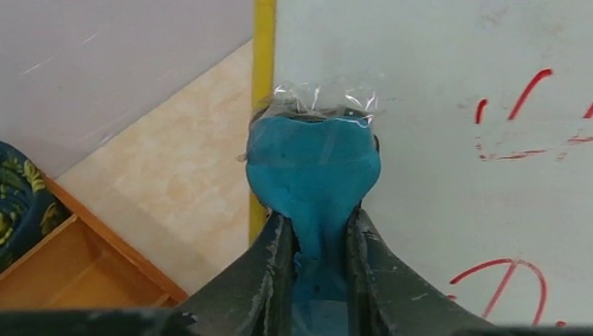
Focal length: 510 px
Which is at less depth: point (468,122) or the blue eraser @ (311,168)? the blue eraser @ (311,168)
Give me the depth of point (304,98). 145 millimeters
What is the distance between the camera and point (266,308)? 91 millimeters
